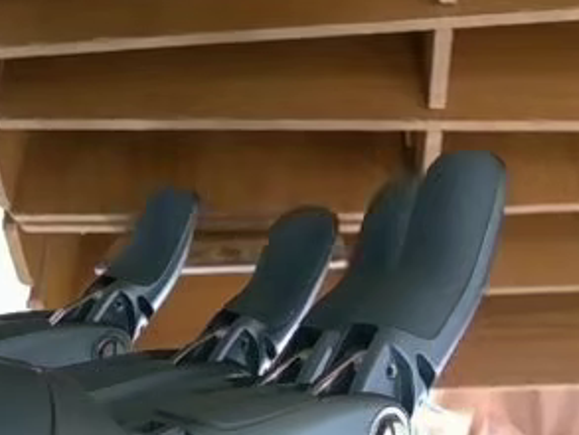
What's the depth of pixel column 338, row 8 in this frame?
Approx. 6.9 inches
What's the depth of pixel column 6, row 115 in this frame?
Approx. 7.5 inches
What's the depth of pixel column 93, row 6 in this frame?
Approx. 7.2 inches
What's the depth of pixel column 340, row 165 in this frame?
Approx. 8.4 inches
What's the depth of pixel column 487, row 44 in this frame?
Approx. 7.8 inches
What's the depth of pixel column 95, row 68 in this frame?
Approx. 7.7 inches
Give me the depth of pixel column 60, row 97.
Approx. 7.5 inches
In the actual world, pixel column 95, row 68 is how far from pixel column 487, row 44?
Approx. 3.6 inches
